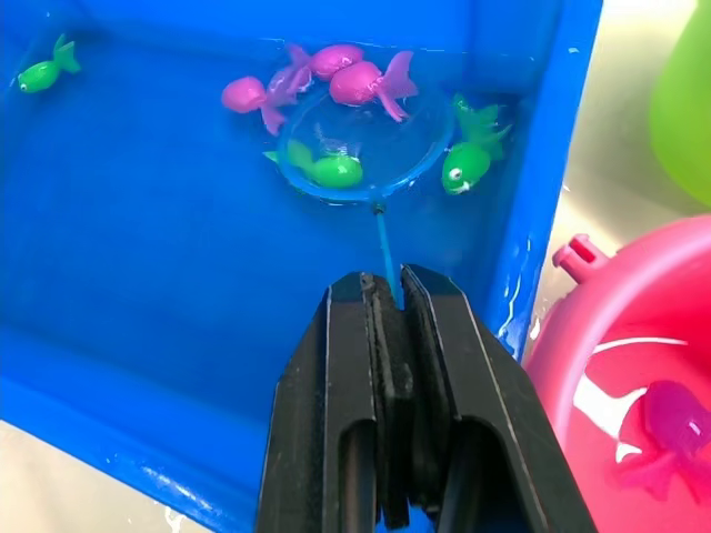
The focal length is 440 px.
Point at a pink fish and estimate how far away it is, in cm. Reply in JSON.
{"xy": [667, 428], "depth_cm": 14.7}
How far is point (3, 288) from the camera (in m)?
0.205
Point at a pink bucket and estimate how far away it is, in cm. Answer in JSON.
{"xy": [633, 365], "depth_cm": 15.6}
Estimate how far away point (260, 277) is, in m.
0.182
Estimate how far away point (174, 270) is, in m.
0.191
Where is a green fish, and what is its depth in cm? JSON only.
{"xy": [332, 169], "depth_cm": 17.4}
